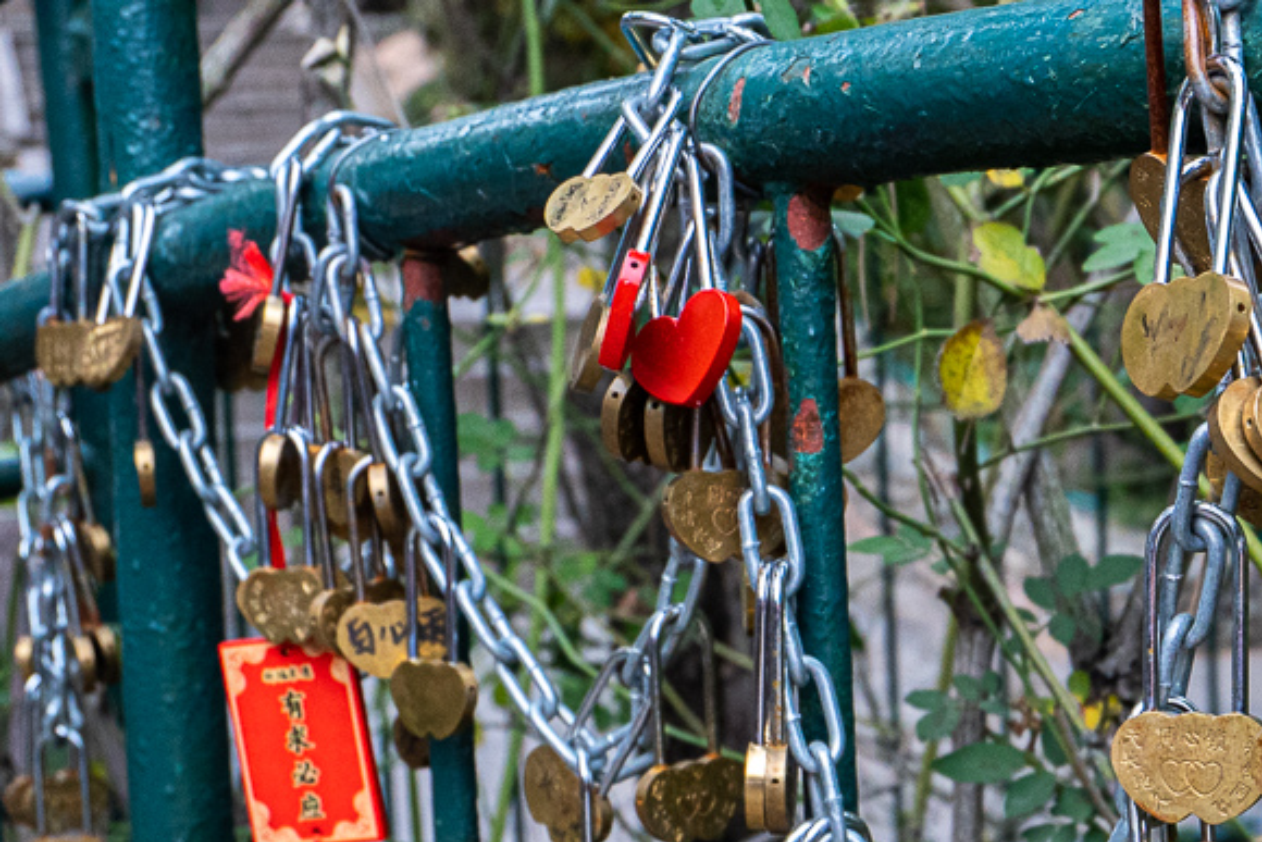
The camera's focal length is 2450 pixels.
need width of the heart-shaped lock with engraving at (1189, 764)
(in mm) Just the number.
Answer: 33
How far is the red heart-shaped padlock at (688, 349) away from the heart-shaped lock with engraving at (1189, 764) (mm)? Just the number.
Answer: 175
